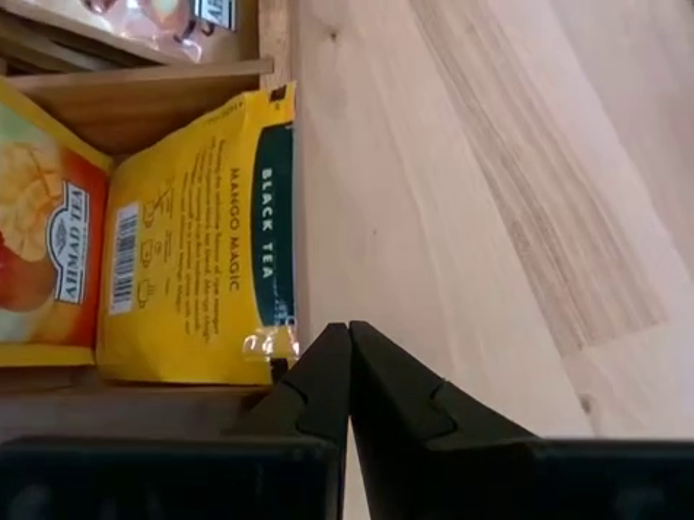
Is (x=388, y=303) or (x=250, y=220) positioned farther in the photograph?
(x=388, y=303)

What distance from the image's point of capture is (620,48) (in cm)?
17.4

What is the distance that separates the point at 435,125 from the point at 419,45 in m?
0.032

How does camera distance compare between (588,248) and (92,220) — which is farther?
(588,248)

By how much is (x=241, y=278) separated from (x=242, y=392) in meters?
0.023

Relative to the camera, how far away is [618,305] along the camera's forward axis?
0.503 ft

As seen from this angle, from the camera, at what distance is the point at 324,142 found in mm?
164

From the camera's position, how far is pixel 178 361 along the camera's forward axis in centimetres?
10.1

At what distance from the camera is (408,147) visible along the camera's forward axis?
0.539ft

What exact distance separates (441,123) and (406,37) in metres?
0.036

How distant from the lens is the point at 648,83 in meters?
0.171

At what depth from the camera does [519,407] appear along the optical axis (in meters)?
0.145

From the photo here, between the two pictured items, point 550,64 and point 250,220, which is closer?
point 250,220

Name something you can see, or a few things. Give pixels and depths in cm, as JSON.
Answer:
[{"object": "yellow mango tea packet", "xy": [200, 236], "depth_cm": 10.5}]

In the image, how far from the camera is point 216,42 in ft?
0.405

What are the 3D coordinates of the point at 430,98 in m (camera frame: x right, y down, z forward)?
(0.029, -0.057, 0.169)

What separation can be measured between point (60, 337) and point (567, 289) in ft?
0.479

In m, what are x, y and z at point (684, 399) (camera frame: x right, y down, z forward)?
(0.099, 0.041, 0.147)
